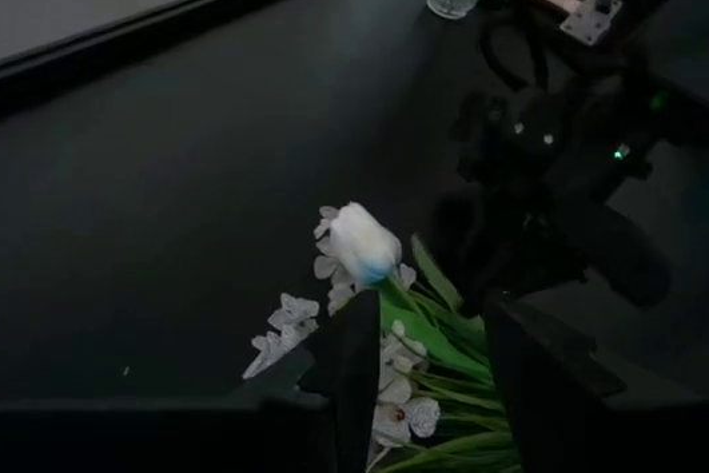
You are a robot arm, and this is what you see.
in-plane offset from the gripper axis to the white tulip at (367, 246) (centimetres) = left 2.6 and down 3.4
